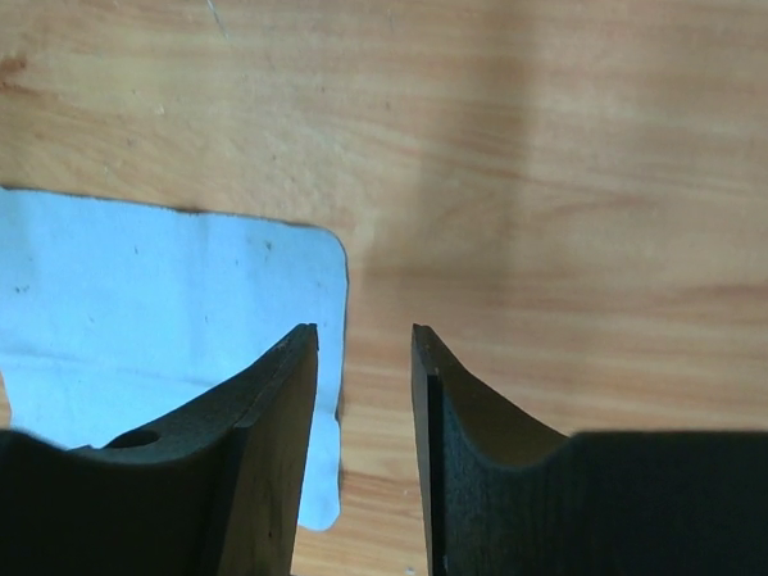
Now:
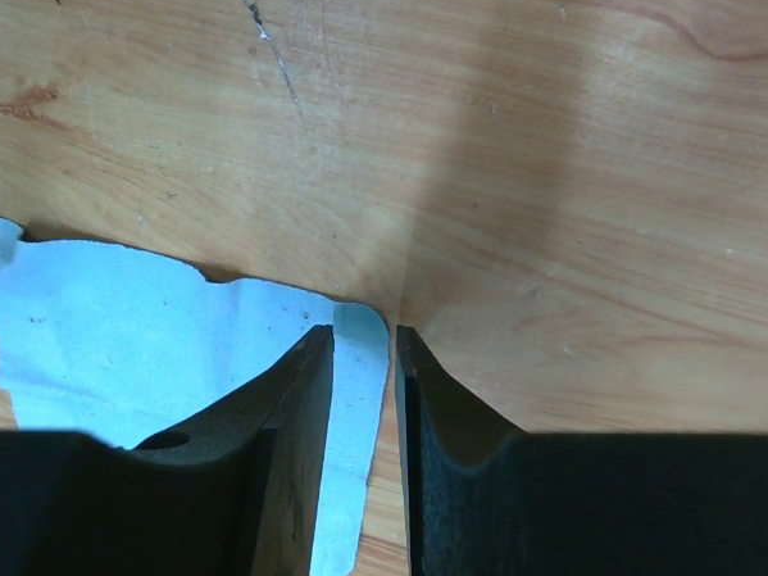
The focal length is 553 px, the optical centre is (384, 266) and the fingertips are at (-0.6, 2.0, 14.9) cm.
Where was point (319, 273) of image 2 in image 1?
[266, 196]
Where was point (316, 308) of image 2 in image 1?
[277, 236]
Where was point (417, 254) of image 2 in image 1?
[347, 163]
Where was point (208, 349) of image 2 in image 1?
[182, 291]
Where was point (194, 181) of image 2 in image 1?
[149, 125]
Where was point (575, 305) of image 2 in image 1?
[489, 188]
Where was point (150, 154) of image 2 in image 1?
[109, 106]
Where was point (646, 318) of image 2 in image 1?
[551, 191]
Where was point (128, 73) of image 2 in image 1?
[84, 34]
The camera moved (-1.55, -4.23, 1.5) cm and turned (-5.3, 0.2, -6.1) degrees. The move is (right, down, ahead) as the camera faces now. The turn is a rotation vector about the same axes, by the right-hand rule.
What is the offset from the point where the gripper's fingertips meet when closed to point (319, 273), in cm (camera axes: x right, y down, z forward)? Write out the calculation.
In image 1: (266, 196)
Lens distortion: small
Corrected for the turn = (266, 196) rotated by (5.3, -0.2, 6.1) degrees = (273, 131)
Parallax in y = 131 - 273 = -142 px
Pixels from centre = 131 - 266 = -135 px
Depth = (focal length · move down - pixels from centre · move ahead) / parallax = (553 · (-4.23) - (-135) · 1.5) / (-142) = (-2339.19 - (-202.5)) / (-142) = -2136.69 / (-142) = 15.0 cm
Right of the camera = (x - centre x) · depth / focal length = (319 - 384) · 15.0 / 553 = -1.8 cm
Down from the camera = (y - centre y) · depth / focal length = (273 - 266) · 15.0 / 553 = 0.2 cm
Offset = (right, down, depth) - fingertips = (-1.8, 0.2, 15.0) - (-0.6, 2.0, 14.9) = (-1.2, -1.8, 0.1) cm
Between the fingers? maybe
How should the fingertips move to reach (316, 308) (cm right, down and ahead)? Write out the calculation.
In image 1: (277, 236)
Lens distortion: small
Corrected for the turn = (277, 236) rotated by (5.3, -0.2, 6.1) degrees = (280, 173)
Parallax in y = 173 - 308 = -135 px
Pixels from centre = 173 - 266 = -93 px
Depth = (focal length · move down - pixels from centre · move ahead) / parallax = (553 · (-4.23) - (-93) · 1.5) / (-135) = (-2339.19 - (-139.5)) / (-135) = -2199.69 / (-135) = 16.3 cm
Right of the camera = (x - centre x) · depth / focal length = (316 - 384) · 16.3 / 553 = -2.0 cm
Down from the camera = (y - centre y) · depth / focal length = (308 - 266) · 16.3 / 553 = 1.2 cm
Offset = (right, down, depth) - fingertips = (-2.0, 1.2, 16.3) - (-0.6, 2.0, 14.9) = (-1.4, -0.8, 1.4) cm
Between the fingers? maybe
